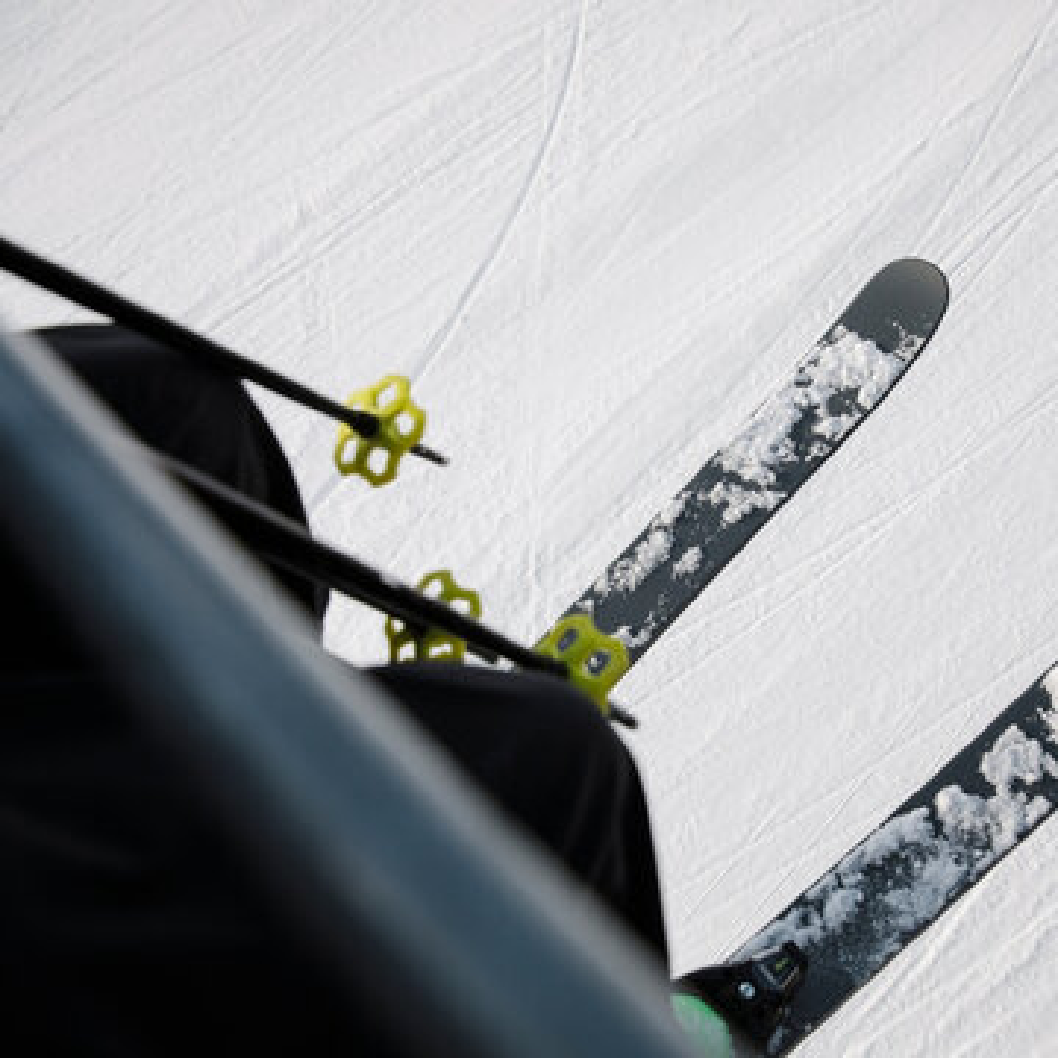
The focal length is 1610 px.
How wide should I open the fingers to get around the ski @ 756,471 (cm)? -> 10.5
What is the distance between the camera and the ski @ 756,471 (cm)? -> 202.9
